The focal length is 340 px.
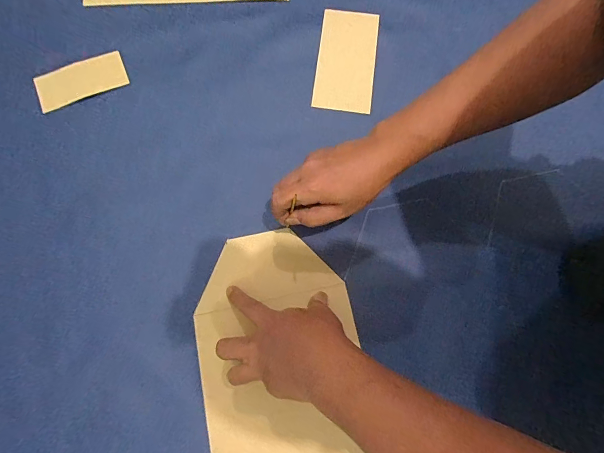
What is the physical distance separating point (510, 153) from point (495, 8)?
258mm

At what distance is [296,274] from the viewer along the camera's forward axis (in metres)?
0.406

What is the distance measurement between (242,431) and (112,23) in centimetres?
57.7

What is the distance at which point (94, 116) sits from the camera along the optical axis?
0.459m

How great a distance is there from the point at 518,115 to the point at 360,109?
0.657ft

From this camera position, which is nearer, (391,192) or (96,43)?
(391,192)

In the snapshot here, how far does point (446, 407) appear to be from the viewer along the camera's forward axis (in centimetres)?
21.8

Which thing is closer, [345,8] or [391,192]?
[391,192]

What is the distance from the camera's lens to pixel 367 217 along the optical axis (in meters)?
0.426

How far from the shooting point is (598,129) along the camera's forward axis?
1.543 feet

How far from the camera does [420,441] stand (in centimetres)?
20.1

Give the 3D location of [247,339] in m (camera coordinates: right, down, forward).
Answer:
(-0.054, 0.111, 0.330)

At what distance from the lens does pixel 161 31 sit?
48.9 centimetres

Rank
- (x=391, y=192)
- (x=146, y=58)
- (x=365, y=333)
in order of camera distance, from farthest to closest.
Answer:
(x=146, y=58), (x=391, y=192), (x=365, y=333)

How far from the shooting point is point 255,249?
0.412m

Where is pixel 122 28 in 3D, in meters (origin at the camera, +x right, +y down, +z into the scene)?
(-0.262, -0.289, 0.491)

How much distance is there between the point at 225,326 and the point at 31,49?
482 mm

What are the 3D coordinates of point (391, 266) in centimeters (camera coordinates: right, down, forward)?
(10.9, 4.9, 41.0)

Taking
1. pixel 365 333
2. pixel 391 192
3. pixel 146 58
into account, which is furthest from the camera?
pixel 146 58

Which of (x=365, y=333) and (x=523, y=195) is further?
(x=523, y=195)

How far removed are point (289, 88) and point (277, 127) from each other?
0.059m

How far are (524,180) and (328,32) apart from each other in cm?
34.3

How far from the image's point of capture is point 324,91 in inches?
18.49
